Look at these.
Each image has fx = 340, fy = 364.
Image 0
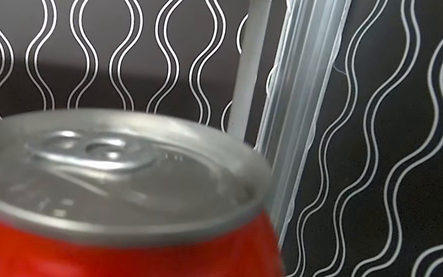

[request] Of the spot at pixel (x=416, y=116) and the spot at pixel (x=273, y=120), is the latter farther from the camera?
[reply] Yes
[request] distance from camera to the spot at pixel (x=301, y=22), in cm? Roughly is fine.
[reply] About 36cm
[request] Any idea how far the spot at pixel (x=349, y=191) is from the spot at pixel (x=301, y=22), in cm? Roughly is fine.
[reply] About 15cm
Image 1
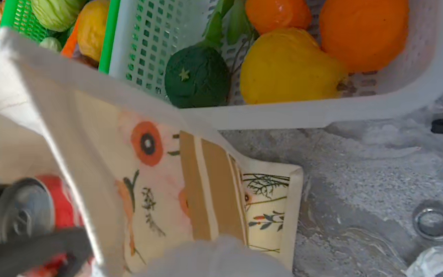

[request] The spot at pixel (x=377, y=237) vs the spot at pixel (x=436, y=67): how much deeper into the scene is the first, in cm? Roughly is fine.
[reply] About 8cm
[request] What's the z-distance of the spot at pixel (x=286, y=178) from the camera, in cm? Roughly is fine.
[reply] About 35cm
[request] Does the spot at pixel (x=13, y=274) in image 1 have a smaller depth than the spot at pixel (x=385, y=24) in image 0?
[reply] Yes
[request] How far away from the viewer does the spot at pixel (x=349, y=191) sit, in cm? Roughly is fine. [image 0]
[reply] About 33cm
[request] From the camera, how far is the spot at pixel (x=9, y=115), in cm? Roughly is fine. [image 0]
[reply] About 30cm
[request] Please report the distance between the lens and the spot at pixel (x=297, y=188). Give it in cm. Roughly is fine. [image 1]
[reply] About 34cm
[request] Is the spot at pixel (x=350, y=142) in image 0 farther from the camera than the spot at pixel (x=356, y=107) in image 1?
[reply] Yes
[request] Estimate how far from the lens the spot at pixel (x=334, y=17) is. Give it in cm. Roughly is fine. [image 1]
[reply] About 30cm
